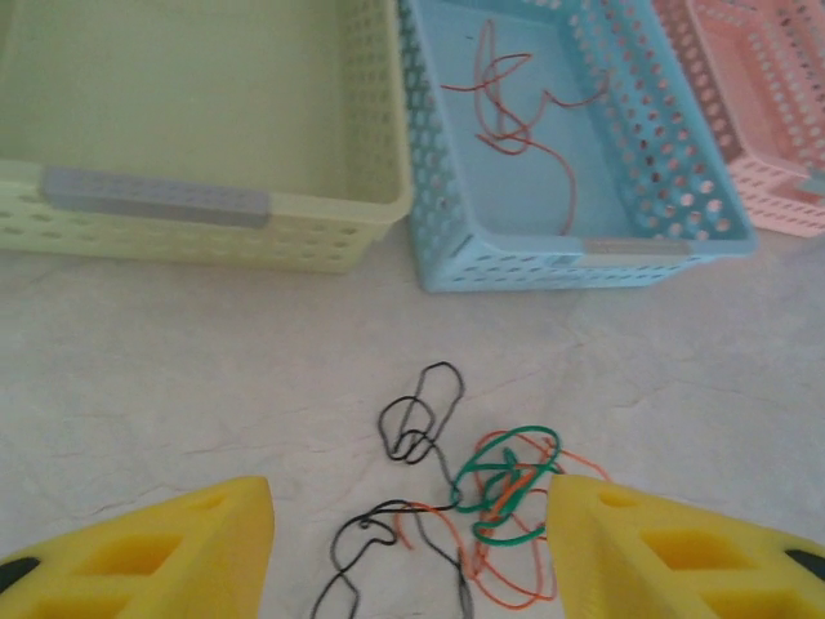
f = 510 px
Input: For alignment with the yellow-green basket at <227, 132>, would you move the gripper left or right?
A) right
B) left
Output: B
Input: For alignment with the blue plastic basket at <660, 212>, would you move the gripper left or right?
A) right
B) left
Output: A
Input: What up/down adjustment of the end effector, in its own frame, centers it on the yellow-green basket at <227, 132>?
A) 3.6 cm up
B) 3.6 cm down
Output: A
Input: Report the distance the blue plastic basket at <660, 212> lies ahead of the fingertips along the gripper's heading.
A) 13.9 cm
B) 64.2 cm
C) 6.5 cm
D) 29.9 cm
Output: D
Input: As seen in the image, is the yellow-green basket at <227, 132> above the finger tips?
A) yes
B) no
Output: A
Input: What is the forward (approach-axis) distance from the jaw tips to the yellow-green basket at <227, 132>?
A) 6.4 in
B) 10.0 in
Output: B
